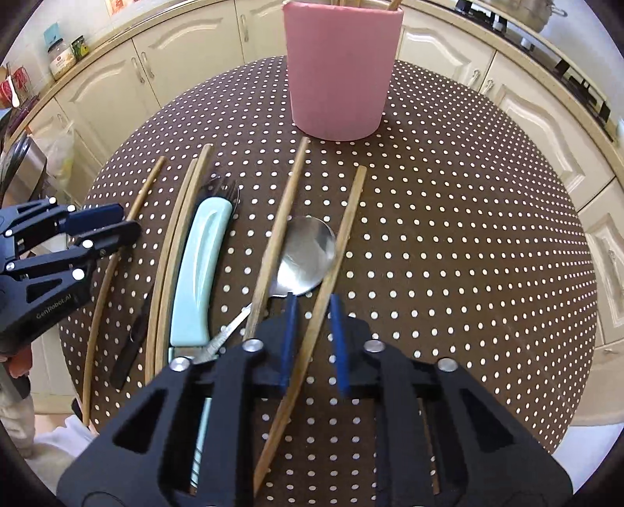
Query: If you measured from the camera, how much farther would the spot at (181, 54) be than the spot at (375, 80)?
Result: Approximately 48.8 centimeters.
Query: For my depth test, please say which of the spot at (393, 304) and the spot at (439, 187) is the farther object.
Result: Farther: the spot at (439, 187)
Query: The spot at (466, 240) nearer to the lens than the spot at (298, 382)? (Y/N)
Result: N.
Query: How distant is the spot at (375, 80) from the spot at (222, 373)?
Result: Around 17.7 centimeters, point to point.
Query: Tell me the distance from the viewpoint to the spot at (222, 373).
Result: Maybe 6.2 centimeters.
